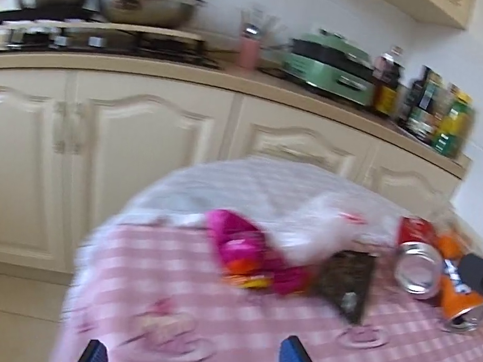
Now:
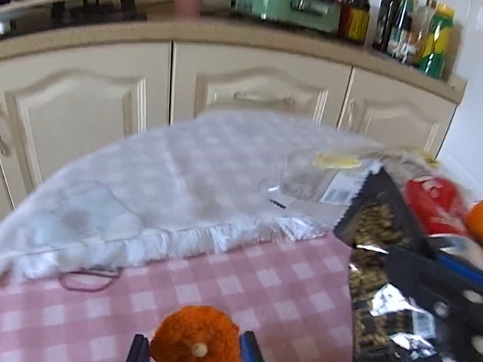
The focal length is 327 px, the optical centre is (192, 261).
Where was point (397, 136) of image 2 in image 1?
[404, 202]
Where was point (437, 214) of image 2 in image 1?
[416, 233]
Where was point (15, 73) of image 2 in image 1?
[103, 86]
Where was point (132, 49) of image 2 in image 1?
[206, 91]
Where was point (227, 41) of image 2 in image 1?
[282, 101]
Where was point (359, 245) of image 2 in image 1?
moved
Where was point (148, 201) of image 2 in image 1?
[245, 202]
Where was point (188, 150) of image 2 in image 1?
[263, 179]
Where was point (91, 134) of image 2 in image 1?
[155, 154]
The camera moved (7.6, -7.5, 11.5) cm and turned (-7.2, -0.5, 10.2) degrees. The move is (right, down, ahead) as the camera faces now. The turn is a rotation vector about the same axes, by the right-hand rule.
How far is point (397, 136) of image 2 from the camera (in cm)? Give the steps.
Match in image 1: (404, 202)
Lens distortion: too large to triangulate
Estimated depth ≈ 71.8 cm
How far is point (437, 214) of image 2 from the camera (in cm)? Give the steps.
Match in image 1: (416, 233)
Lens distortion: too large to triangulate
Estimated depth ≈ 14.8 cm
